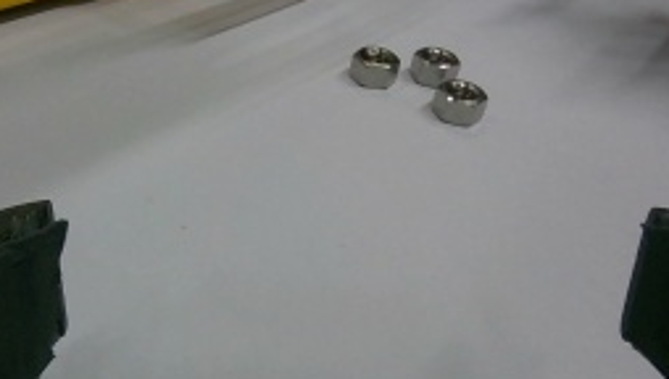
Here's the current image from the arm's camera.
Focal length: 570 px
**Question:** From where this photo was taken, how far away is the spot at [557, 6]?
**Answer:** about 16.0 inches

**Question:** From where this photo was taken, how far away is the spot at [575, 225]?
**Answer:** about 8.7 inches

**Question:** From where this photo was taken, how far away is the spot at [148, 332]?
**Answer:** about 6.1 inches

